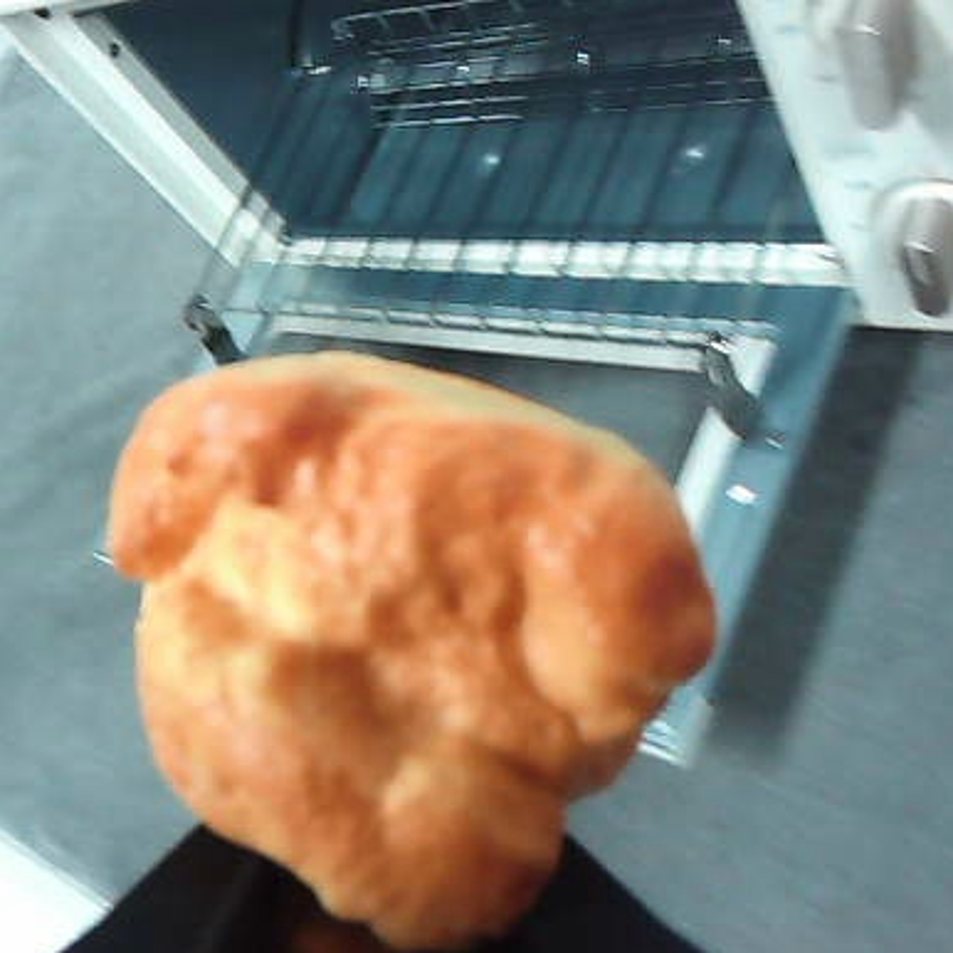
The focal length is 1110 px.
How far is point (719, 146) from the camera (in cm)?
44.3
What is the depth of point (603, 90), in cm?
48.1
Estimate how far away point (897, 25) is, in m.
0.25
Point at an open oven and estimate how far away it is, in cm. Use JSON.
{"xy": [944, 156], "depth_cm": 28.3}
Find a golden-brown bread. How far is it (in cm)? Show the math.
Location: (401, 630)
Opposite edges: (132, 436), (616, 774)
Apparent size = sqrt((616 - 132)^2 + (774 - 436)^2) = 590 px
Actual size: about 4.7 cm
Depth = focal length * actual size / apparent size = 1110 * 4.7 / 590 = 8.8 cm
